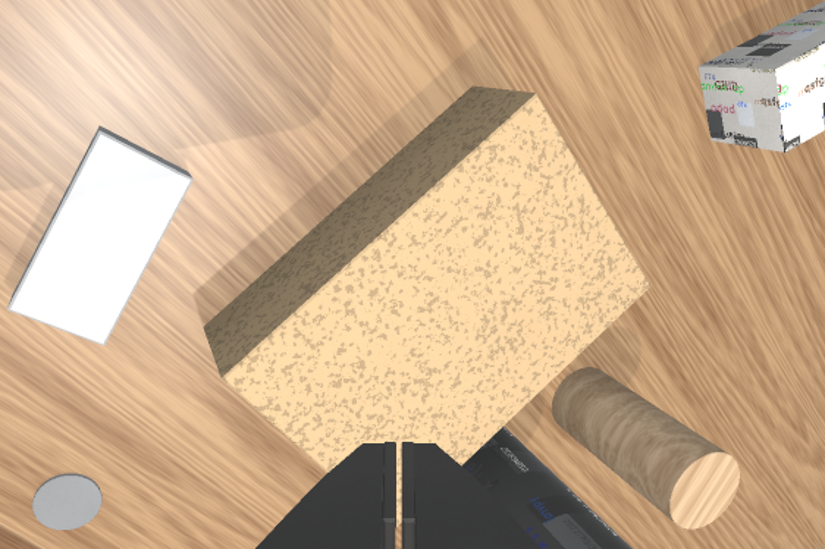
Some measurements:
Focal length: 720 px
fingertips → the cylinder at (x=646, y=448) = 20.1 cm.
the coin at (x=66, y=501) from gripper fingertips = 20.5 cm.
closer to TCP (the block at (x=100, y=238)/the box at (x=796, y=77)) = The block.
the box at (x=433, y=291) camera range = 25.5 cm.
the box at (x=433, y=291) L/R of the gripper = Right.
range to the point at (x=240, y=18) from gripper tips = 18.4 cm.
